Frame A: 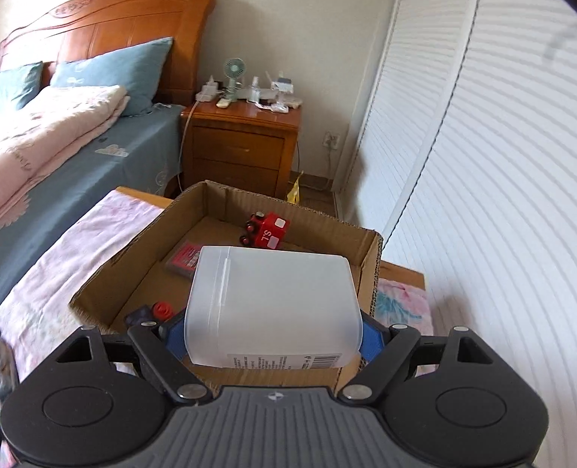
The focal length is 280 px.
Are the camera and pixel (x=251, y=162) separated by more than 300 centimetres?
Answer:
no
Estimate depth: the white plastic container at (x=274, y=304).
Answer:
11.4 centimetres
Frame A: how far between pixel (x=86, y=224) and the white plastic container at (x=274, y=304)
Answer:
40.0 centimetres
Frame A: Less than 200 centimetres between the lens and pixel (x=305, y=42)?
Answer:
yes
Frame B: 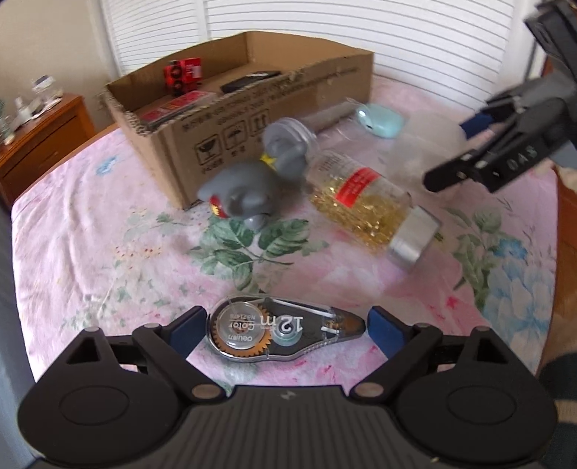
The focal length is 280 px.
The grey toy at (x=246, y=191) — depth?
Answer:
16.5 centimetres
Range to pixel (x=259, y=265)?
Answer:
17.9 centimetres
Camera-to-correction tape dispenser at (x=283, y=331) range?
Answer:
13.6 centimetres
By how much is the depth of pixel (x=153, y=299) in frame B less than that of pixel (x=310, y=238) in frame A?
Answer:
21.3 centimetres
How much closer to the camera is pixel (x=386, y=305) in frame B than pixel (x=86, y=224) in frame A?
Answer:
20.2 centimetres
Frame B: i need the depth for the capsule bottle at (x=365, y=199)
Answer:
15.8 centimetres
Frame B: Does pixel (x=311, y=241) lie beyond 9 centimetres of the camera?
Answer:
yes
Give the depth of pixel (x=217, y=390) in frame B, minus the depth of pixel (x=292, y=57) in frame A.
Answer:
-111.9 centimetres
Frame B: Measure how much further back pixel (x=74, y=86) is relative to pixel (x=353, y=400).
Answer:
85.4 centimetres
